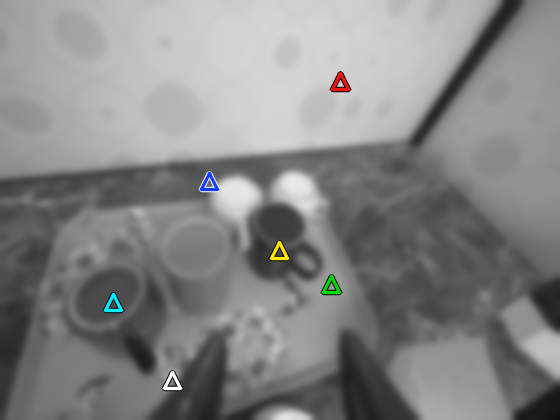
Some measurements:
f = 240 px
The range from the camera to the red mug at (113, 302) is 0.251 meters.
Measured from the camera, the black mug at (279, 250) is 0.325 meters away.
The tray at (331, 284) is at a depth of 0.409 meters.
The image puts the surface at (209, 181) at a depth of 0.503 meters.
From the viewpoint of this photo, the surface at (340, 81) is 0.559 meters away.
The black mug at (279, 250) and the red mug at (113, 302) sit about 0.194 meters from each other.
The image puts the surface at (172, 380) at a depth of 0.289 meters.
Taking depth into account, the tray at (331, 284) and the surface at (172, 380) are 0.263 meters apart.
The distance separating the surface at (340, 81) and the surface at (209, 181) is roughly 0.377 meters.
